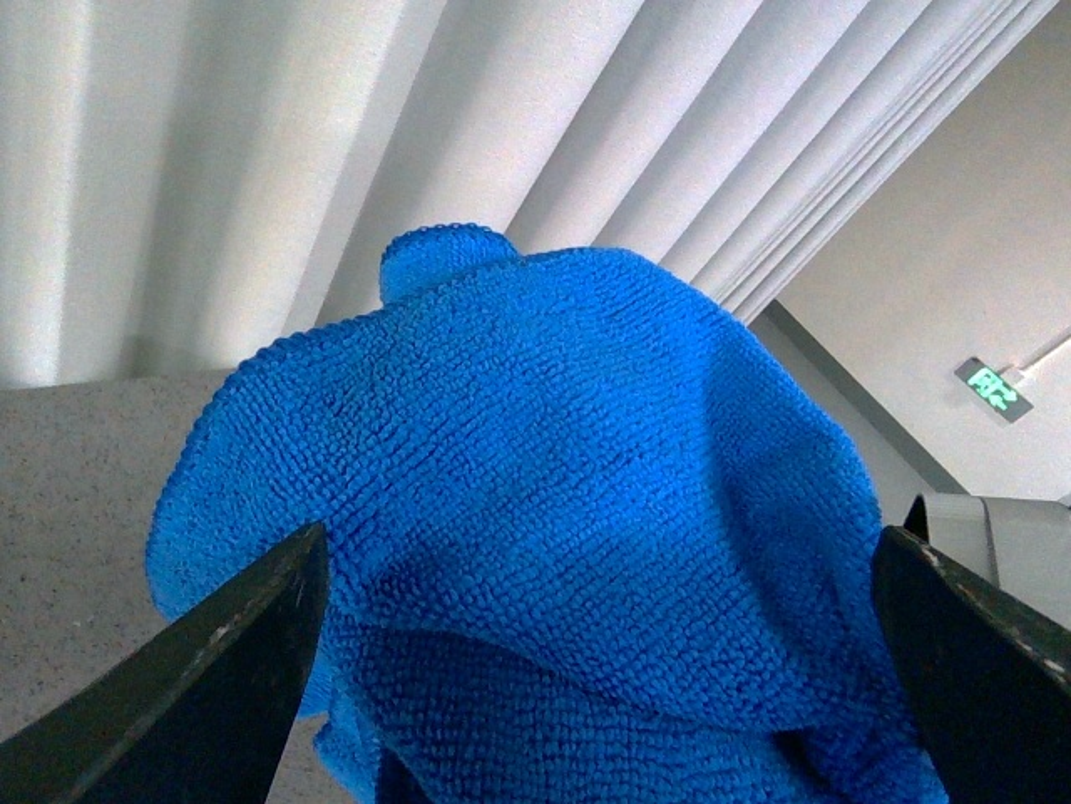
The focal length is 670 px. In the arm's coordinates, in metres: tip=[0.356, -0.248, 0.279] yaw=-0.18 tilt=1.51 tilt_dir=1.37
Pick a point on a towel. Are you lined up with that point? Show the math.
Towel: pixel (553, 484)
Going straight down, the gripper lands at: (563, 591)
Error right in the picture ≈ -0.005 m
Error up in the picture ≈ 0.016 m
Picture right, in the arm's axes = (cos(yaw), sin(yaw)) = (cos(-0.18), sin(-0.18)) = (0.984, -0.179)
Picture up, in the arm's axes = (-sin(yaw), cos(yaw)) = (0.179, 0.984)
Move = error right × picture right + error up × picture up = -0.005 × (0.984, -0.179) + 0.016 × (0.179, 0.984) = (-0.002, 0.017) m
Goal = tip + move = (0.356, -0.248) + (-0.002, 0.017) = (0.354, -0.231) m
Distance to move = √((-0.002)² + 0.017²) = 0.017 m
Lined up (within 0.02 m)? 0.017 < 0.02, so yes
